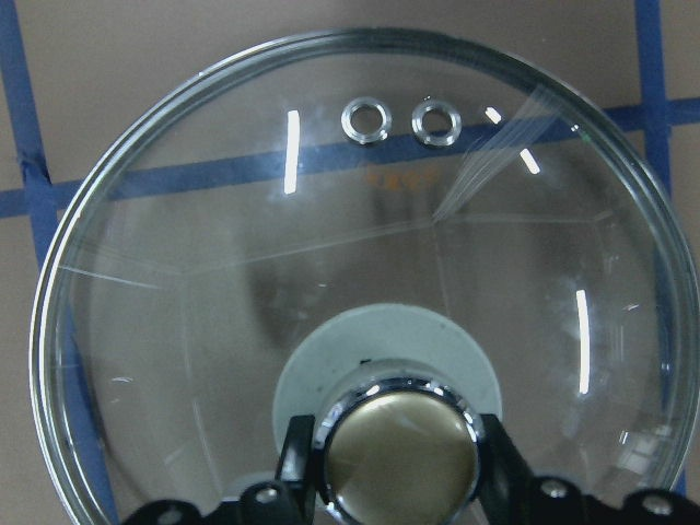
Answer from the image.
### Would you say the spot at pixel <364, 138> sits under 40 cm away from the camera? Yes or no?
yes

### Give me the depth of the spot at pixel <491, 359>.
20.5 cm

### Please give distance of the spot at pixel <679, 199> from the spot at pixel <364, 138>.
12.8 cm

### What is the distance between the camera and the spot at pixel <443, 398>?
13.3 cm

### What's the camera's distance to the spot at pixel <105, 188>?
18.9 cm

